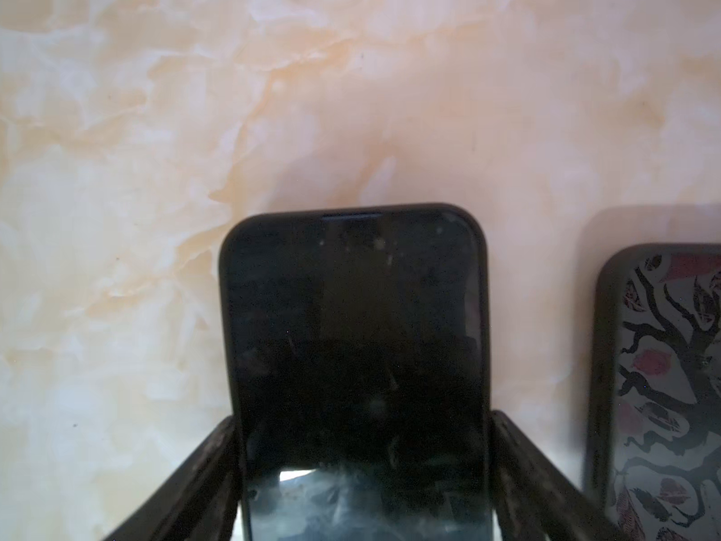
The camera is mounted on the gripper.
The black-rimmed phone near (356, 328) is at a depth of 9 cm.
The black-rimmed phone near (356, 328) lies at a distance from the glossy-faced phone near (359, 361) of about 1 cm.
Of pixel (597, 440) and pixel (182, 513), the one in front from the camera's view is pixel (182, 513).
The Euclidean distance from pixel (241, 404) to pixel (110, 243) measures 7 cm.
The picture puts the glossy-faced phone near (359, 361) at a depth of 9 cm.
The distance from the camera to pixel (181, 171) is 10 cm.
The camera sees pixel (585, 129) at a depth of 9 cm.
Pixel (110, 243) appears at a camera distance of 10 cm.
